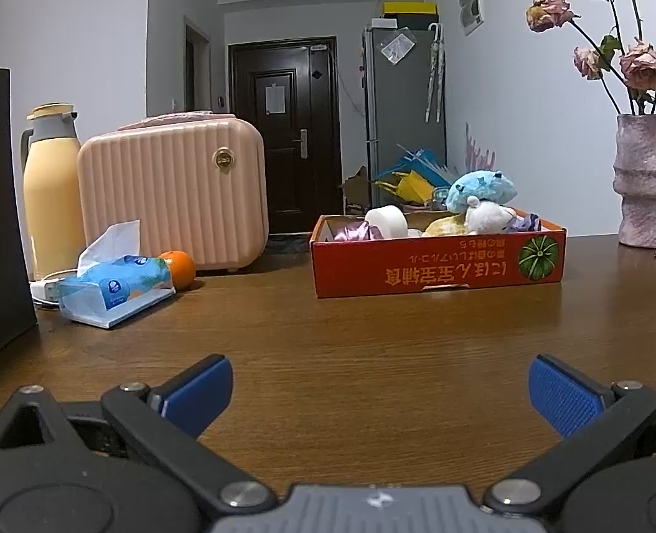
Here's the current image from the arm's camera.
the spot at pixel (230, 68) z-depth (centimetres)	471.2
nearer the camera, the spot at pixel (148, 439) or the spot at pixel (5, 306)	spot at pixel (148, 439)
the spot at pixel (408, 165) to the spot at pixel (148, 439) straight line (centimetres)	298.1
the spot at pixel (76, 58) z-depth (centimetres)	257.2
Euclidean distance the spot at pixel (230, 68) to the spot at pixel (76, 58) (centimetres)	236.4
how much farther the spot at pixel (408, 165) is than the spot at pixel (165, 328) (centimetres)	242.0
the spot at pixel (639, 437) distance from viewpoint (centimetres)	7.7
